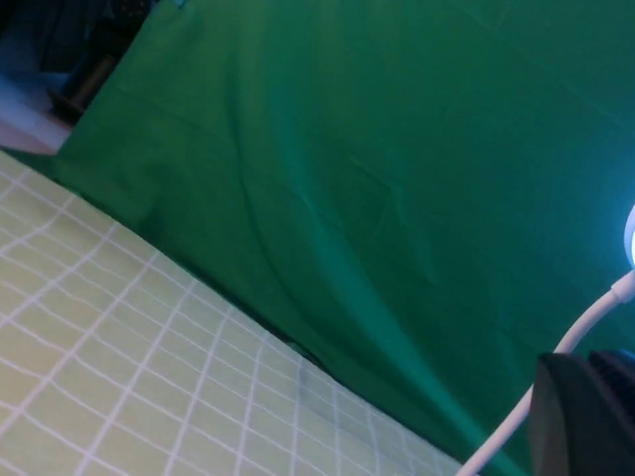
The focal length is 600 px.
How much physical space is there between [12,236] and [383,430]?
0.40 meters

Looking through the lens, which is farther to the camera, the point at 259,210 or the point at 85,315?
the point at 259,210

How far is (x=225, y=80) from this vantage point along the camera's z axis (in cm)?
64.2

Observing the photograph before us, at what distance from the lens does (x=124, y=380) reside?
43.7 cm

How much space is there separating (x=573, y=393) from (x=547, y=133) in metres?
0.53

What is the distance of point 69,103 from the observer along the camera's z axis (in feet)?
2.94

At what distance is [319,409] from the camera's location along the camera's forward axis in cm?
57.8

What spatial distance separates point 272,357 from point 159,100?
0.976 ft

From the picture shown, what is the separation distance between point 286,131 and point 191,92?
0.11 meters

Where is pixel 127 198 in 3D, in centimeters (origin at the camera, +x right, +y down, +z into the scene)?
(-20.1, -4.2, 65.3)

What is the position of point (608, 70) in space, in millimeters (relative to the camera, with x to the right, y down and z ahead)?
(274, -158, 551)

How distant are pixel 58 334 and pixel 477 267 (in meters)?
0.41

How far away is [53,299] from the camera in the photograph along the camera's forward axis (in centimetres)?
47.2

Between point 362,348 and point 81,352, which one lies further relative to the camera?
point 362,348

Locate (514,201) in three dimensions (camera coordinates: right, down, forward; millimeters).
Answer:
(203, -37, 607)

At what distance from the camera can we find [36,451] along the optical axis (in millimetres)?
335

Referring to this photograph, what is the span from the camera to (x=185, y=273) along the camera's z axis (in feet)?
2.16

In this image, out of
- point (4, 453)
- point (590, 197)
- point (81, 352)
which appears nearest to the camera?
point (4, 453)

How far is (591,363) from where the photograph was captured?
0.11m

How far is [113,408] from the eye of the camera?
40.4 centimetres

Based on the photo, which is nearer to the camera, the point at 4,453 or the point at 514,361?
the point at 4,453

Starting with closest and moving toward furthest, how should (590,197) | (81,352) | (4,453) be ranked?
(4,453) → (81,352) → (590,197)

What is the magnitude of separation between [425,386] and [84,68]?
674 mm
